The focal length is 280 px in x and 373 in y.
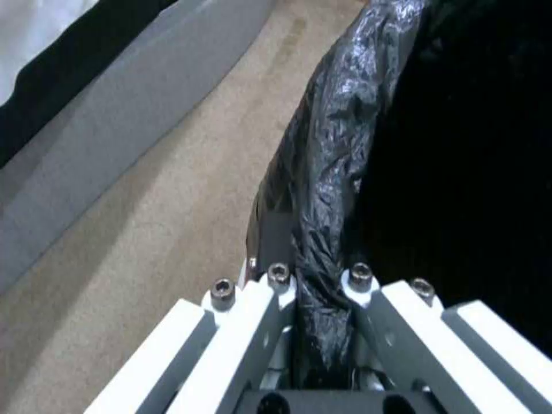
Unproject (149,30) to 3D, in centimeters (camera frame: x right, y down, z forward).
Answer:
(-24.9, -26.0, 54.7)

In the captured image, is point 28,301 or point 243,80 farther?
point 243,80

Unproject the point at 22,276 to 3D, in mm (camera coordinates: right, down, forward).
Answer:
(-447, 91, 490)

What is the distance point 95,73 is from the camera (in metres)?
0.46

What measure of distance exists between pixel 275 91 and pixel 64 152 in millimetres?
499

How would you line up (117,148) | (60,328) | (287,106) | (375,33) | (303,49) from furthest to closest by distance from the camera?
(303,49), (287,106), (117,148), (60,328), (375,33)

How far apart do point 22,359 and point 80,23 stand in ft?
1.27

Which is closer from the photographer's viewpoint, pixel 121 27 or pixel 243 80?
pixel 121 27

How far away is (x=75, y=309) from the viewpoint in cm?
47.3

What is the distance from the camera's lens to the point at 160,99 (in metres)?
0.61

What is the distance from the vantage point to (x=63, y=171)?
48.1 centimetres

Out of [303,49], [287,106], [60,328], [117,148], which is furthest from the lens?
[303,49]

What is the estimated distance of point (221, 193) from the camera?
0.61 meters

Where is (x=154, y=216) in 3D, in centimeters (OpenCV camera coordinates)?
(-24.5, 1.4, 56.7)

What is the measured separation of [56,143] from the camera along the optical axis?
1.479ft

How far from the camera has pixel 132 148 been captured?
1.960 feet

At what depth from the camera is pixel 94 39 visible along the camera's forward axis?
424 millimetres

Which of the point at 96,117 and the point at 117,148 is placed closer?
the point at 96,117

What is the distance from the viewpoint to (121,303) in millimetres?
483

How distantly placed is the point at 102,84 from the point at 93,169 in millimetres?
126

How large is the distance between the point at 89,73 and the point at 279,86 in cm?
46.9

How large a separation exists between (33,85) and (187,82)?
13.74 inches

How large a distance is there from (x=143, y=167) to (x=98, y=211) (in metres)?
0.12
